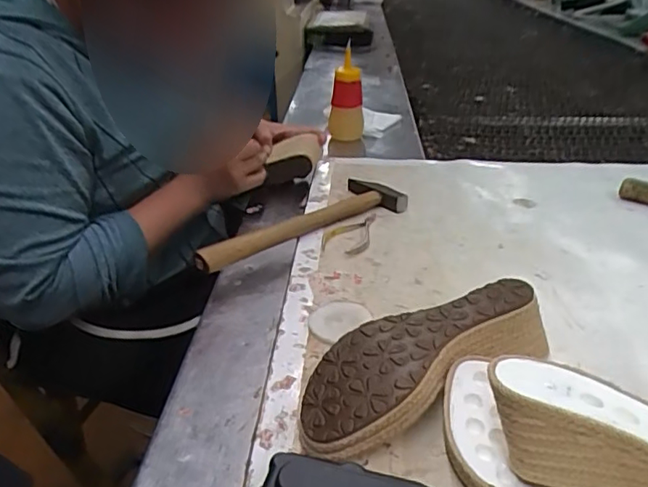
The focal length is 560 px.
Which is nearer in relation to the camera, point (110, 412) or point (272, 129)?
point (272, 129)

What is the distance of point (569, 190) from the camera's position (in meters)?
0.784

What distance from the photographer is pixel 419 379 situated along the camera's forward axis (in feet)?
1.252

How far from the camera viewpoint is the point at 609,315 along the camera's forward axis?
522 millimetres

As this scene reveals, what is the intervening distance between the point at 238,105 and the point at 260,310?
53.1 cm

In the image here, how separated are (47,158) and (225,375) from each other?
0.317 meters

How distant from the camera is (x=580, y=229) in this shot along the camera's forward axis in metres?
0.671

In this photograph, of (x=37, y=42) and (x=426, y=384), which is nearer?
(x=426, y=384)

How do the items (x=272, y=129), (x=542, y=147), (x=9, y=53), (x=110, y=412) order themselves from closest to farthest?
(x=9, y=53) < (x=272, y=129) < (x=542, y=147) < (x=110, y=412)

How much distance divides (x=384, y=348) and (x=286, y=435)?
95 mm

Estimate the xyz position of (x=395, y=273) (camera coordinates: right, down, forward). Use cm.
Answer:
(7.4, 3.2, 58.3)

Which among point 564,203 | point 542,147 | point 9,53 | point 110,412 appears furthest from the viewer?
point 110,412

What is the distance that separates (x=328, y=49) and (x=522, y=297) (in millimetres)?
1285

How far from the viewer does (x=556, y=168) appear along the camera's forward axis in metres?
0.865

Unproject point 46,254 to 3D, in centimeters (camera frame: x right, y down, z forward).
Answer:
(-30.4, 1.2, 60.9)

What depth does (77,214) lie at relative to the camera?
0.638 meters

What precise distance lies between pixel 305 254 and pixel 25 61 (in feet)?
1.157

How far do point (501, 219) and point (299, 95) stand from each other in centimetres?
65.9

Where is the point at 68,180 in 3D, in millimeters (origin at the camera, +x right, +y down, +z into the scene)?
(-284, -70, 619)

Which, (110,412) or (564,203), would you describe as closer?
(564,203)

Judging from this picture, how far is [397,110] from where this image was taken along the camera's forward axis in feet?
3.804

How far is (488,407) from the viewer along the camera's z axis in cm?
38.7

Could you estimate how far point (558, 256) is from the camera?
0.600m
